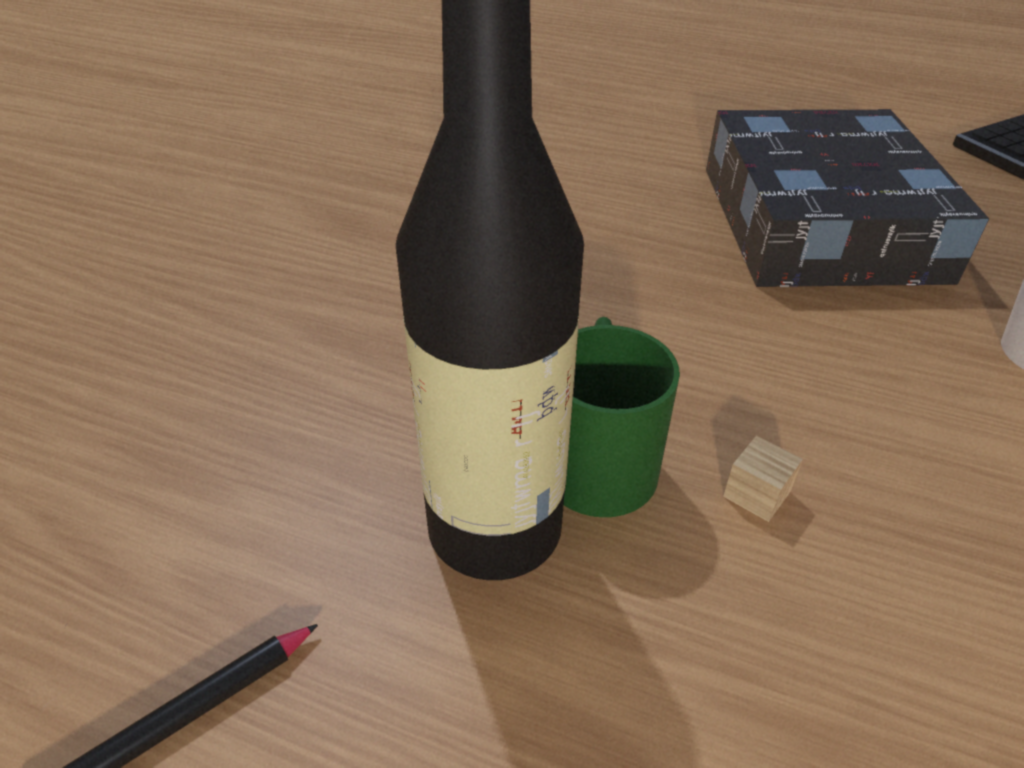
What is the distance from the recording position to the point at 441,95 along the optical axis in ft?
2.869

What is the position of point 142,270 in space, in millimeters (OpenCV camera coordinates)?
(-295, -91, 621)

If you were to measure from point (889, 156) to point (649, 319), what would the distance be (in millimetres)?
258

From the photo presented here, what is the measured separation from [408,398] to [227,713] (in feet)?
0.721

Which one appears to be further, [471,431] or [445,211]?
[471,431]

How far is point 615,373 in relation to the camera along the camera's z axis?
45.8 centimetres

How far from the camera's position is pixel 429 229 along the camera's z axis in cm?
28.7

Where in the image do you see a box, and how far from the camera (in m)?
(839,199), 0.589 m

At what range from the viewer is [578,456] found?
1.363 feet

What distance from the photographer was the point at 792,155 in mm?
641

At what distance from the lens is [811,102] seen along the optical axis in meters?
0.865

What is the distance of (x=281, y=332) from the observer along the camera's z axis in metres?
0.565

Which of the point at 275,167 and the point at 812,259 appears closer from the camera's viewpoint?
the point at 812,259

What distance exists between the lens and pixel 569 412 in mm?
365

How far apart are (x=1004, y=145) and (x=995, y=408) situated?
38.0cm

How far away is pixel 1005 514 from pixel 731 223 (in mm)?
321

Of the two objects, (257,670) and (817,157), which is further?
(817,157)

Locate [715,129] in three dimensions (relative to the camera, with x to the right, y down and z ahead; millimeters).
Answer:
(186, -233, 712)
